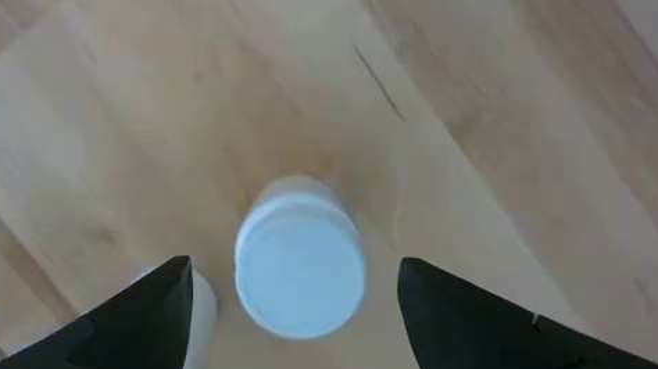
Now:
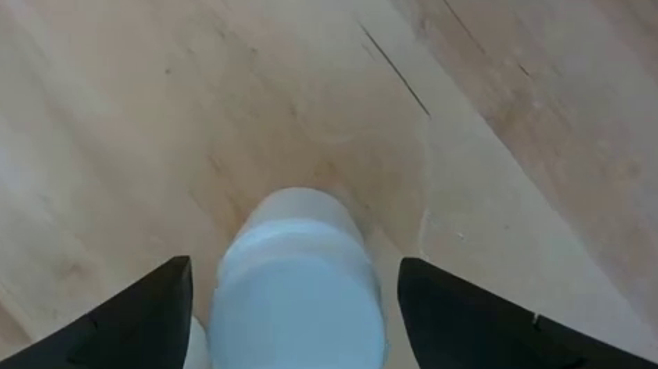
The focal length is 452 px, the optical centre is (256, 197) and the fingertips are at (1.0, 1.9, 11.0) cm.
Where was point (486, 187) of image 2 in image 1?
[446, 182]
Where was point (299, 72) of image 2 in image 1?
[303, 81]
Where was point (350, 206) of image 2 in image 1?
[338, 192]
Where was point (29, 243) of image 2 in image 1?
[65, 212]
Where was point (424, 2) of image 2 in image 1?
[404, 32]
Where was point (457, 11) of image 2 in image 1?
[430, 41]
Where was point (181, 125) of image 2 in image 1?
[203, 120]
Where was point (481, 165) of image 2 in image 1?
[442, 164]
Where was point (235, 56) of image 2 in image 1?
[252, 65]
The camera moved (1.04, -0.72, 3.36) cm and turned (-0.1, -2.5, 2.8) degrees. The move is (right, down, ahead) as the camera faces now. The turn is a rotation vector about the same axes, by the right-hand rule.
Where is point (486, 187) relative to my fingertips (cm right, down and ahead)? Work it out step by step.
In image 1: (446, 182)
Lens distortion: small
Without the rotation = (446, 182) rotated by (0.1, 2.5, -2.8) degrees = (469, 171)
Shift in x = 469 - 486 = -17 px
Pixels from centre = 469 - 256 = 213 px
Depth = (focal length * move right - pixels from centre * move ahead) / shift = (452 * 1.04 - 213 * 3.36) / (-17) = (470.08 - 715.68) / (-17) = -245.6 / (-17) = 14.4 cm
Right of the camera = (x - centre x) * depth / focal length = (486 - 256) * 14.4 / 452 = 7.3 cm
Down from the camera = (y - centre y) * depth / focal length = (187 - 197) * 14.4 / 452 = -0.3 cm
From the fingertips = (right, down, depth) - fingertips = (7.3, -0.3, 14.4) - (1.0, 1.9, 11.0) = (6.3, -2.2, 3.4) cm
Between the fingers? no
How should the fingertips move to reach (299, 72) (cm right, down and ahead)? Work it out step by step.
In image 1: (303, 81)
Lens distortion: small, but the parallax is too slight for a reliable depth
Estimated depth ~ 14.5 cm
Right of the camera = (x - centre x) * depth / focal length = (299 - 256) * 14.5 / 452 = 1.4 cm
Down from the camera = (y - centre y) * depth / focal length = (72 - 197) * 14.5 / 452 = -4.0 cm
From the fingertips = (right, down, depth) - fingertips = (1.4, -4.0, 14.5) - (1.0, 1.9, 11.0) = (0.4, -5.9, 3.5) cm
Between the fingers? no
